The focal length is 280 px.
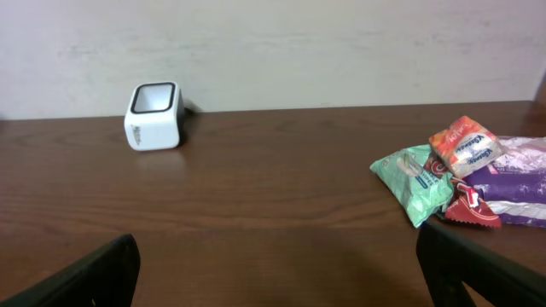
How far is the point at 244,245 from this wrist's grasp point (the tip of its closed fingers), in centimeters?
22.0

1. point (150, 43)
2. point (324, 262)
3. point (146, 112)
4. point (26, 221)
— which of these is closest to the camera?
point (324, 262)

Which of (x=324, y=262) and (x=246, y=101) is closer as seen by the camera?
(x=324, y=262)

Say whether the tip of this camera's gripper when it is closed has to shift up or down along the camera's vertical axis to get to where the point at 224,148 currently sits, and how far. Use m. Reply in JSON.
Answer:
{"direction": "up", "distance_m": 0.041}

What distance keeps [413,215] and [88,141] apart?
0.57 m

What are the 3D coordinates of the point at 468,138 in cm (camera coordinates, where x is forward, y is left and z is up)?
(30.4, -22.0, 1.5)

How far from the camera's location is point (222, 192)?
1.252ft

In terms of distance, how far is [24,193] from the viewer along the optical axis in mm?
400

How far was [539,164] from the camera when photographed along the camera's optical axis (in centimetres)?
30.1

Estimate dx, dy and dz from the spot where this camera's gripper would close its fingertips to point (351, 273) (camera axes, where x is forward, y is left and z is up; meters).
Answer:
(0.172, -0.078, -0.083)

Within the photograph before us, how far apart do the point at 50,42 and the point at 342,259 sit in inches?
26.50

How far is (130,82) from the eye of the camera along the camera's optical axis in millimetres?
592

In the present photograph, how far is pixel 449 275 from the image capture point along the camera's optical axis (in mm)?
80

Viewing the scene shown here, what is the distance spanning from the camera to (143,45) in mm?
553

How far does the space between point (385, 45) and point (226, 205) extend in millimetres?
438

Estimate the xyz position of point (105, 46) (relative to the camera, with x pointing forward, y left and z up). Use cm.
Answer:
(55.6, 33.5, 21.5)

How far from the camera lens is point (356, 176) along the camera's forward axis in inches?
15.67

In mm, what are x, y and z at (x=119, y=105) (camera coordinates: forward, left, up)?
(620, 339, 106)

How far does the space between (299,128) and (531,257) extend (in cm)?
36.5

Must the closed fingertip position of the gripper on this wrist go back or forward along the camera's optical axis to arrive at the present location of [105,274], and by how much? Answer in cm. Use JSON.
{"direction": "back", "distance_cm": 1.7}

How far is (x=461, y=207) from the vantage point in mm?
285

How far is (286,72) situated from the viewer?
0.57 metres

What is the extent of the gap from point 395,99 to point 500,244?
38.0 centimetres

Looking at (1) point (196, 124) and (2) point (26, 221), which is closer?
(2) point (26, 221)

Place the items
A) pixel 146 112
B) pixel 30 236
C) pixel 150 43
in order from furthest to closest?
1. pixel 150 43
2. pixel 146 112
3. pixel 30 236

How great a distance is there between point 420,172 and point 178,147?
38.1 centimetres

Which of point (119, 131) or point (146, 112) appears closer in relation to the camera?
point (146, 112)
